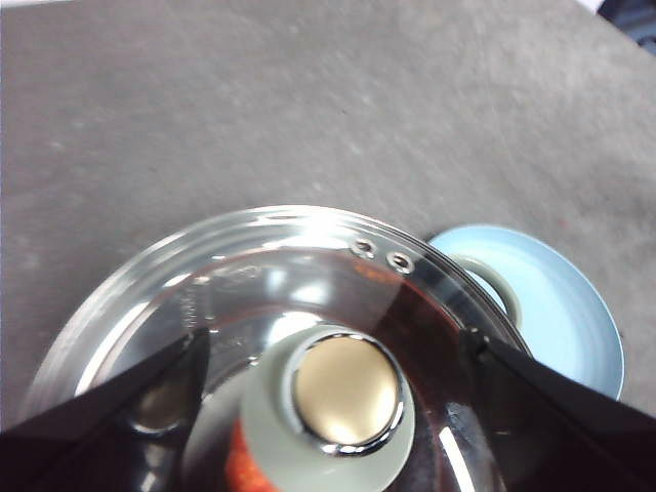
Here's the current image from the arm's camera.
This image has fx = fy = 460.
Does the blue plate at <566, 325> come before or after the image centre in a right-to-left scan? Before
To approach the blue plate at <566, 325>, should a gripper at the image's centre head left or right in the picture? Right
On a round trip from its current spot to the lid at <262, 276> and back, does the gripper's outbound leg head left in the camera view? Yes
